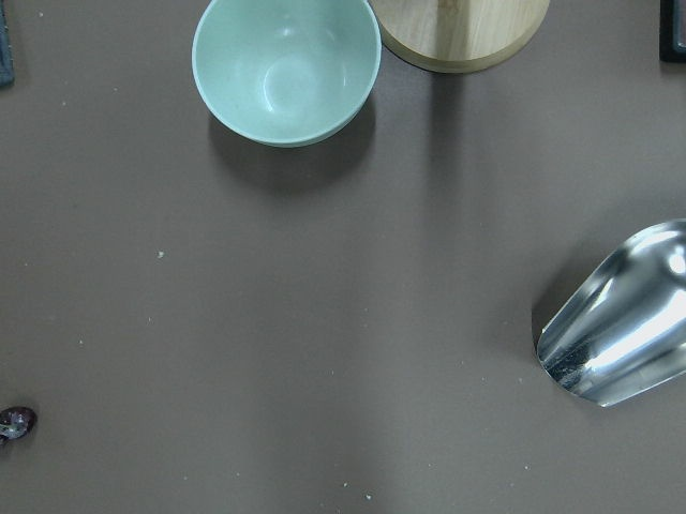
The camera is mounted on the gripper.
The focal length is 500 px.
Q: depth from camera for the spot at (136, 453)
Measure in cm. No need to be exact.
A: Roughly 38 centimeters
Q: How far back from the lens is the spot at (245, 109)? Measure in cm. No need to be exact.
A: Roughly 38 centimeters
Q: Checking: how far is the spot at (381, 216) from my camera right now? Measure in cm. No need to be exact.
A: Roughly 39 centimeters
